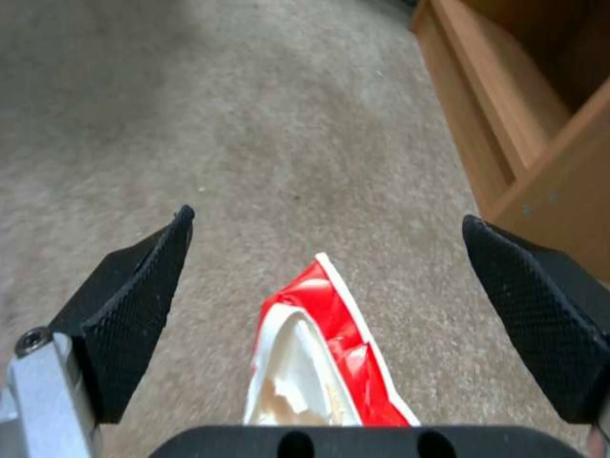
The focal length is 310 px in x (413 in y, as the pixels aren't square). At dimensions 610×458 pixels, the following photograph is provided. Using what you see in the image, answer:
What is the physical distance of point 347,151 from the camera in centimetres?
36.4

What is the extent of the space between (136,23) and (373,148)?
288 mm

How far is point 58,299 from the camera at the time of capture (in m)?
0.193

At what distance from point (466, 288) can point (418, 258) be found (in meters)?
0.057

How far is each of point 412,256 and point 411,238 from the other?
0.061 ft

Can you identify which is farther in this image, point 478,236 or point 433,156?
point 433,156

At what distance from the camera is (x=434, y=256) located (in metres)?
0.333

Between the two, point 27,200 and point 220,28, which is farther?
point 220,28

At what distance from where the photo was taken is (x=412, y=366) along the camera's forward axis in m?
0.260

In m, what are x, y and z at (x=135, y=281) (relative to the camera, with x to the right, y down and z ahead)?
(-0.045, 0.010, 0.080)

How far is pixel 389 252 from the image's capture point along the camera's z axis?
1.028ft

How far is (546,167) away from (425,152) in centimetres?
14.1

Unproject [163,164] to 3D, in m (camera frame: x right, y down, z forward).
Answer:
(-0.125, -0.042, 0.269)

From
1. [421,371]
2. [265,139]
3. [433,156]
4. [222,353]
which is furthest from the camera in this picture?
[433,156]

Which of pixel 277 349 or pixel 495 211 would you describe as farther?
pixel 495 211

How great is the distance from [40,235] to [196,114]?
0.152 metres

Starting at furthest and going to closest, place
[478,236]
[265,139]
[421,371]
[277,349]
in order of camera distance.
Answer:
[265,139] → [421,371] → [277,349] → [478,236]

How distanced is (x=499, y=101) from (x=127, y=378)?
0.474 m

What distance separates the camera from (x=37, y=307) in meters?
0.187

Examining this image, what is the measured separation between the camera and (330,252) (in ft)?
0.945

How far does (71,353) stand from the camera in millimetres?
64

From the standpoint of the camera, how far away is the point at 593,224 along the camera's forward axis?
1.147 feet

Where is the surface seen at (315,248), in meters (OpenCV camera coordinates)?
(0.008, 0.013, 0.284)
